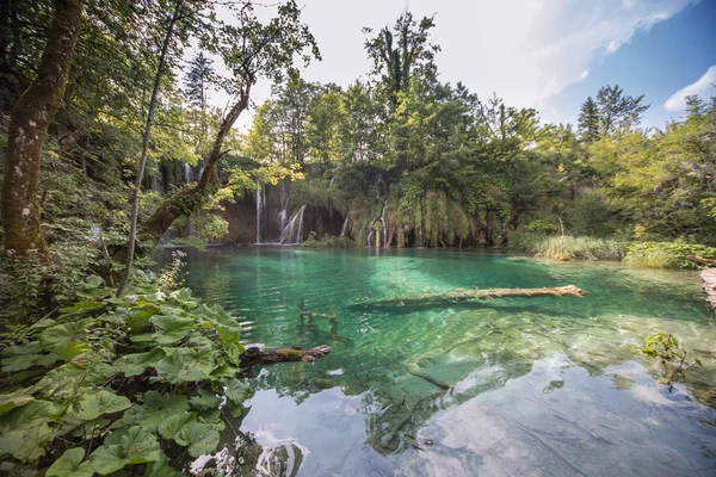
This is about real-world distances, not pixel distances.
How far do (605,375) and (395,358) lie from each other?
217 cm

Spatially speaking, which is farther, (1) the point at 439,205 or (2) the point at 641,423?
(1) the point at 439,205

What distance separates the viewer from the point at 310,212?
885 inches

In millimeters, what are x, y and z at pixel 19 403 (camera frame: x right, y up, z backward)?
(-1476, -721, -1150)

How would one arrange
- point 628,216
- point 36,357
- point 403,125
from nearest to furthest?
point 36,357
point 628,216
point 403,125

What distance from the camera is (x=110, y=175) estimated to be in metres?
4.90

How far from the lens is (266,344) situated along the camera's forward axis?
3.66m

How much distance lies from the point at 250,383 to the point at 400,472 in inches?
64.6

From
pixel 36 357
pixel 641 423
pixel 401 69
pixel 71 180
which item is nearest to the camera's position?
pixel 36 357

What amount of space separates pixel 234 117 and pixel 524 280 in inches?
328

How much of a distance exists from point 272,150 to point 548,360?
81.2 ft

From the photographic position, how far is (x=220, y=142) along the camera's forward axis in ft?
13.8

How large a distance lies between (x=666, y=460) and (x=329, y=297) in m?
5.13

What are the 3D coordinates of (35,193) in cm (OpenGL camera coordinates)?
(-280, 39, -229)

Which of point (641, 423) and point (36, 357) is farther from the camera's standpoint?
point (641, 423)

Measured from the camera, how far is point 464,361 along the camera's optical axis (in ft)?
10.3

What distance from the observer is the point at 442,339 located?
3.80 metres

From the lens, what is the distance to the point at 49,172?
130 inches

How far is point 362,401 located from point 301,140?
25.6 meters

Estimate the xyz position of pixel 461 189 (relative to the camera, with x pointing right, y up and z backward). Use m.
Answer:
(7.95, 3.81, -20.30)

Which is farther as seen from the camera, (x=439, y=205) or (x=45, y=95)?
(x=439, y=205)

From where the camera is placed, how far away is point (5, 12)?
324 centimetres

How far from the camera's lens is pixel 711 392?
236 centimetres
